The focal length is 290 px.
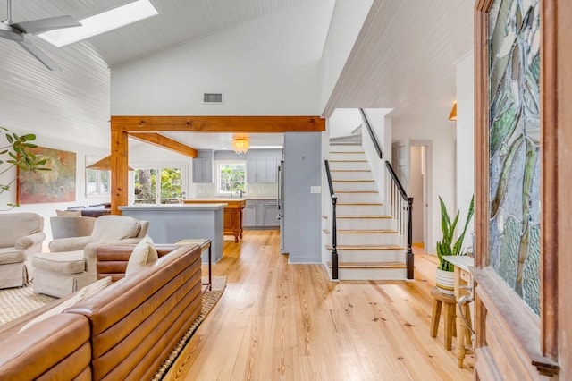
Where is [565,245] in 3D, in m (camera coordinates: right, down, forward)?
(0.47, 0.09, 0.49)

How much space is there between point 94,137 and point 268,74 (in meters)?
5.07

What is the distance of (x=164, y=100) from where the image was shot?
15.3 feet

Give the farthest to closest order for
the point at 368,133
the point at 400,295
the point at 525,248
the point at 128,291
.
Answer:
the point at 368,133 → the point at 400,295 → the point at 128,291 → the point at 525,248

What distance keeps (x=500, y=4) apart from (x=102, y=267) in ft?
10.8

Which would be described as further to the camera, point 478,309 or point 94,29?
point 94,29

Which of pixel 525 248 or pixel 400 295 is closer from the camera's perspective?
pixel 525 248

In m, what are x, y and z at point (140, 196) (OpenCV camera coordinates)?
(-4.53, 0.18, 9.09)

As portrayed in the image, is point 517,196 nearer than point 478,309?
Yes

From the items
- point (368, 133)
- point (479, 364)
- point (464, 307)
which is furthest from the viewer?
point (368, 133)

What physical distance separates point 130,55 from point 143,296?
4.14m

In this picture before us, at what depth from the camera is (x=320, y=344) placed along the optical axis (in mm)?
2254

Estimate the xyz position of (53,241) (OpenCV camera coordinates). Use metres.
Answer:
(-2.86, 0.63, 3.59)

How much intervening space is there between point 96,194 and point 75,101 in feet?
11.1

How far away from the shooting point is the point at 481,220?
0.93 metres

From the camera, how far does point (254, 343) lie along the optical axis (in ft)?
7.47

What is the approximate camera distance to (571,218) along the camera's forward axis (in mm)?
464

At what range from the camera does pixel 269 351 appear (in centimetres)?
217

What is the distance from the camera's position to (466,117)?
2766 millimetres

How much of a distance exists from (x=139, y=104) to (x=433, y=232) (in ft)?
17.5

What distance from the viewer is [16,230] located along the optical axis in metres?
3.83

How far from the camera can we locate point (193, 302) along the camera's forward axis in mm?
2541

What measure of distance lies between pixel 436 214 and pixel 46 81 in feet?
21.5
